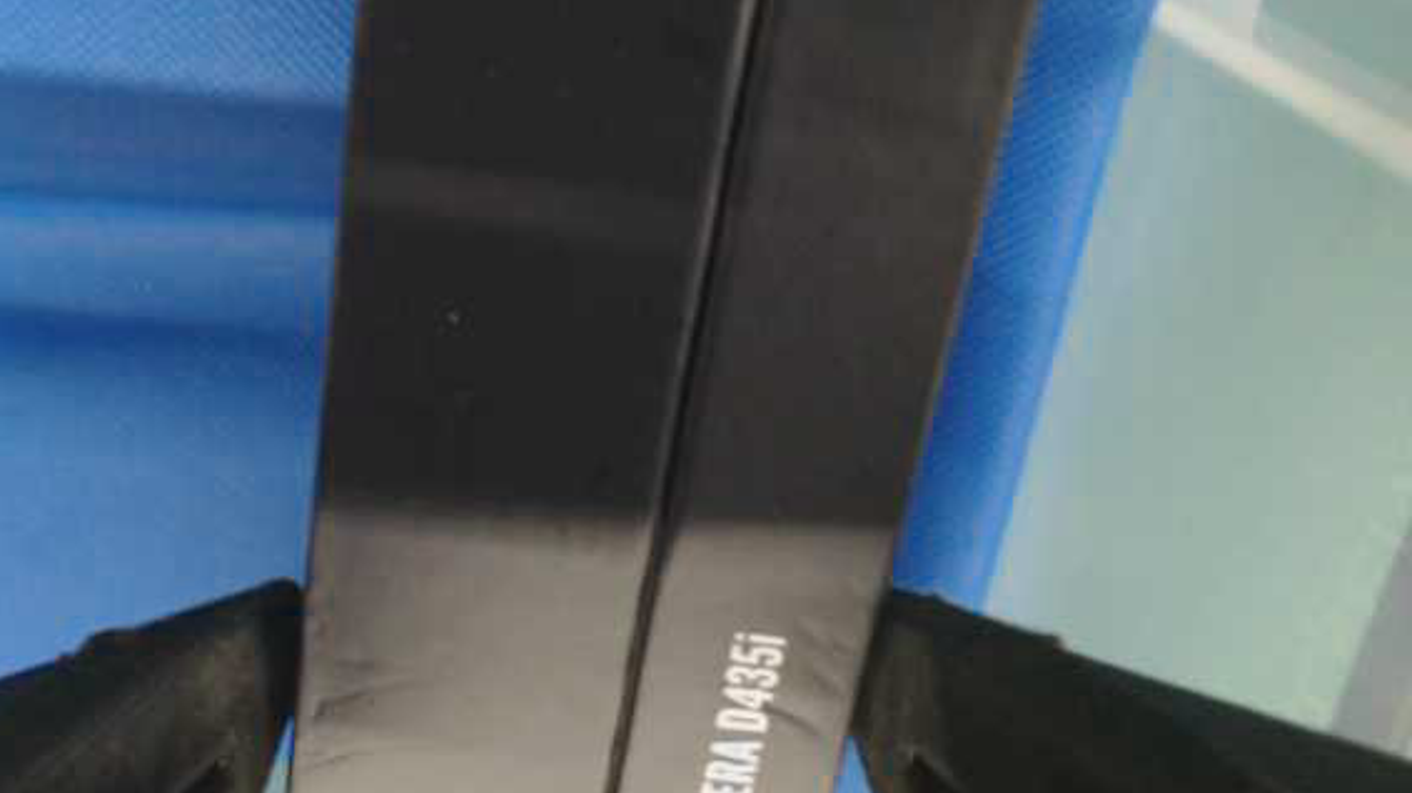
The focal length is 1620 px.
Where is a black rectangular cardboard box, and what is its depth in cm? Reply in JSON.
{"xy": [889, 48], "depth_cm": 12.2}
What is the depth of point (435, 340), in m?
0.131
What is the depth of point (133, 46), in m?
0.219
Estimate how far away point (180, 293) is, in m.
0.233
